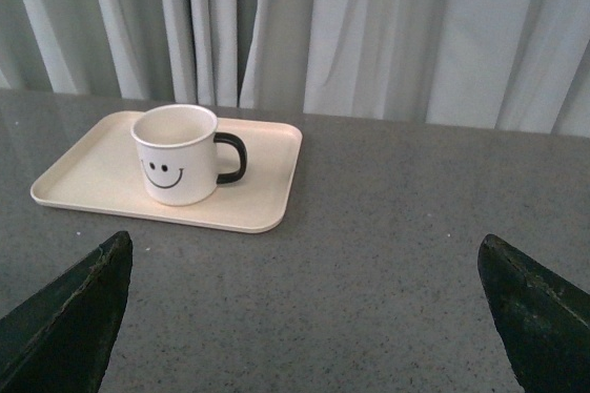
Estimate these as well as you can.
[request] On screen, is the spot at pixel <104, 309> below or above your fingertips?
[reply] below
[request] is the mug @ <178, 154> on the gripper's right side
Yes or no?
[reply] no
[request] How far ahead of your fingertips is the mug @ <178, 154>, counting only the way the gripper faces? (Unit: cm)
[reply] 29.6
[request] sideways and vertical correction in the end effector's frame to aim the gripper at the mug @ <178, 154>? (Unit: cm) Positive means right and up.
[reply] [-10.5, -14.9]
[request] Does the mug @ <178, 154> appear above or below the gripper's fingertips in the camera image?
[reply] above
